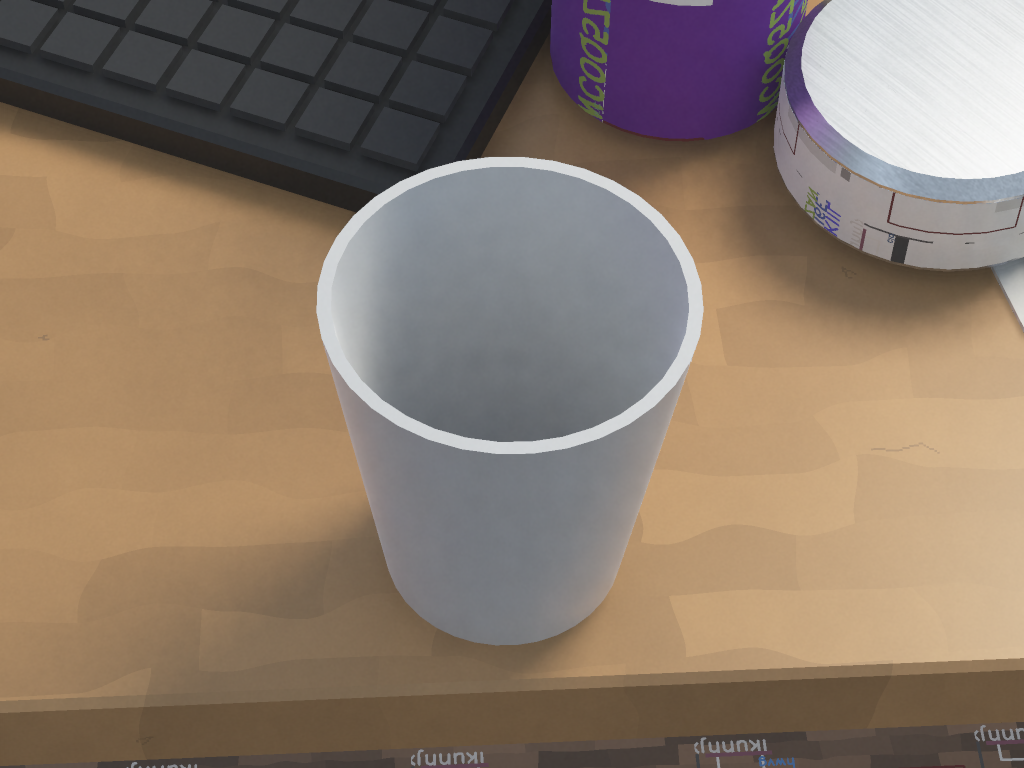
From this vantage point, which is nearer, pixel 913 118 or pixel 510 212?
pixel 510 212

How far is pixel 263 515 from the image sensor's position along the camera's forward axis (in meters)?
0.576

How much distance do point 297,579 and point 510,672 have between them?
0.056 m

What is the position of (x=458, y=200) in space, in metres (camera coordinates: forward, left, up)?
(0.527, 0.012, 0.041)

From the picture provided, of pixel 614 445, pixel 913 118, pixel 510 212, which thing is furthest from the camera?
pixel 913 118

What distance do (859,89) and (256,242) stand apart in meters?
0.163

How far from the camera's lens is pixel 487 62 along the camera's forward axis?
0.653m

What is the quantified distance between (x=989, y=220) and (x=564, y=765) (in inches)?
31.04

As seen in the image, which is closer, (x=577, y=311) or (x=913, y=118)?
(x=577, y=311)

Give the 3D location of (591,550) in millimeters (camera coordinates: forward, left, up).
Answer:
(525, -17, -37)

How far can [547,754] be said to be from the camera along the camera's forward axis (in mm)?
1349

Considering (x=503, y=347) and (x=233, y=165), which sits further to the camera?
(x=233, y=165)

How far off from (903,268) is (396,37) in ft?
0.497

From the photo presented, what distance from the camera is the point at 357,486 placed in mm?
582

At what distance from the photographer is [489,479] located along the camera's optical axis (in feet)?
1.590

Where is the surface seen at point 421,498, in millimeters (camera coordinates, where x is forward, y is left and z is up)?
(502, 19, -24)

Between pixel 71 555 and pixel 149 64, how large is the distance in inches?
5.87

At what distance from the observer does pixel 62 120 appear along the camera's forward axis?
65.2 cm

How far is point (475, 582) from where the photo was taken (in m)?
0.527

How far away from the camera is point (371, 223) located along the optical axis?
1.687 ft

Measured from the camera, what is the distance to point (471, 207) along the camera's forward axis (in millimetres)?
529

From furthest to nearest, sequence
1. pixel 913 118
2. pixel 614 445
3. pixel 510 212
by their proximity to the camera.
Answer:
pixel 913 118 → pixel 510 212 → pixel 614 445

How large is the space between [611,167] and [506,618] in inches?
6.18
